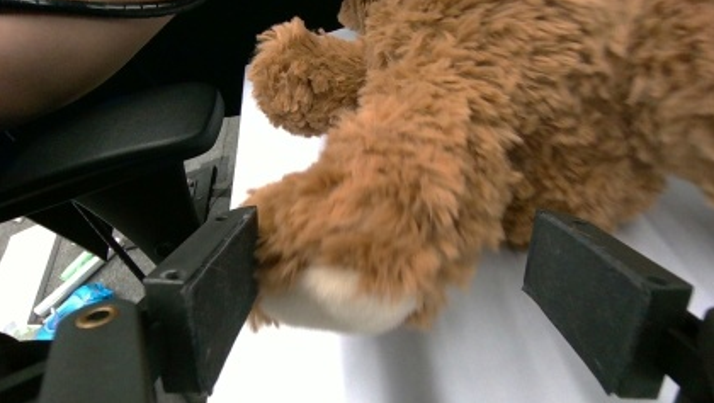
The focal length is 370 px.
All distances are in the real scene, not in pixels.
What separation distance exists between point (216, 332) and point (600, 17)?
142mm

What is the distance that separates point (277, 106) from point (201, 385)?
139mm

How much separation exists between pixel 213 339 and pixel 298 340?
0.369 ft

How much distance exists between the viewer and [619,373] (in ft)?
0.215

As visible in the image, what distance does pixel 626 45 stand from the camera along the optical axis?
0.118 metres

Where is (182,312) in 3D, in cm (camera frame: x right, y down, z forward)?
(-2.9, 1.8, 6.1)

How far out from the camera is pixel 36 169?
0.267 metres

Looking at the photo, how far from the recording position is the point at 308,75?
0.176 meters

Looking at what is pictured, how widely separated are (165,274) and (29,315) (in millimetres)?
1466

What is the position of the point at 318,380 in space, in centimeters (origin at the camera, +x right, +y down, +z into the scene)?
(-1.7, 7.8, 16.1)

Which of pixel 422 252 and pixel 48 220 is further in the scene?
pixel 48 220

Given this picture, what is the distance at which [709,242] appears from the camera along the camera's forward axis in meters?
0.154

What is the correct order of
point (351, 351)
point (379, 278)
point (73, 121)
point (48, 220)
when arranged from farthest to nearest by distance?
point (48, 220) → point (73, 121) → point (351, 351) → point (379, 278)

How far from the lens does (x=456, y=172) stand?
110 millimetres

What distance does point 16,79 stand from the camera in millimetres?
267

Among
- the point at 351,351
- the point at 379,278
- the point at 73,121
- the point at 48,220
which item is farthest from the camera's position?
the point at 48,220

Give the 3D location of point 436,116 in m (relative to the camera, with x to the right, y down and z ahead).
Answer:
(0.025, -0.027, 0.118)

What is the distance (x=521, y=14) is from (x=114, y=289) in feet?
4.459

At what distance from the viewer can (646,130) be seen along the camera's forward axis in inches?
5.01

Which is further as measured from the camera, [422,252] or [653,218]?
[653,218]

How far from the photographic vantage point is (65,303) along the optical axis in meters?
1.101

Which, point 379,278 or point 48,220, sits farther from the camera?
point 48,220

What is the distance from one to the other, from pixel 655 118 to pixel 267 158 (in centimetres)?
21.8
